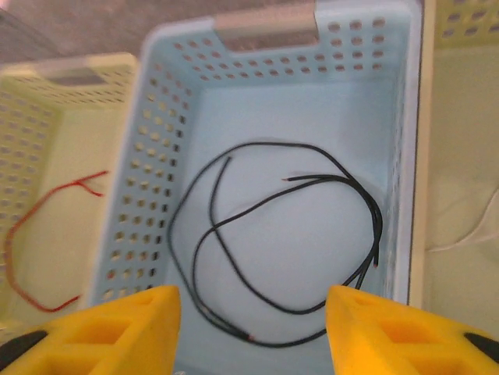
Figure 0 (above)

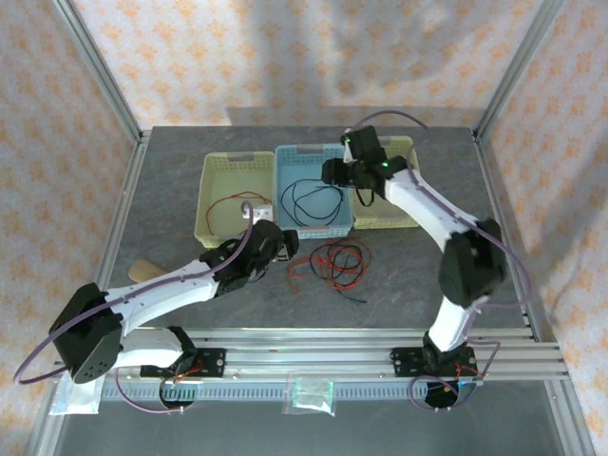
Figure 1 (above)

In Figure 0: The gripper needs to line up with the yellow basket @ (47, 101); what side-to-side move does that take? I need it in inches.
10.2 inches left
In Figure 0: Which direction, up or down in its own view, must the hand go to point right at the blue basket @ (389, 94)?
up
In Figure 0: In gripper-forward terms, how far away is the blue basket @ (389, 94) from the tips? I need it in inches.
7.7 inches
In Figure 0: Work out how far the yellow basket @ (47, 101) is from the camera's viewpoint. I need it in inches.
15.0 inches
